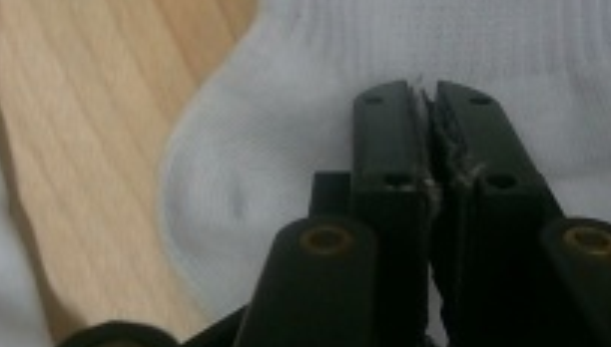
Which is further into the scene, the point at (594, 189) or the point at (480, 106)?
=> the point at (594, 189)
For this image, determine the depth of the point at (172, 10). [mm]
=> 114 millimetres
camera to the point at (121, 258) distance pls
[mm]
=> 115 millimetres
What's the camera's distance to the point at (462, 76)? [mm]
=> 114 millimetres
If you measured straight from the point at (16, 163) to the point at (480, 106) with a ruler, what would you get? [mm]
=> 78 millimetres
How far would I have to move to get from the point at (121, 258) to the point at (172, 10) in a straight line? [mm]
=> 44 millimetres
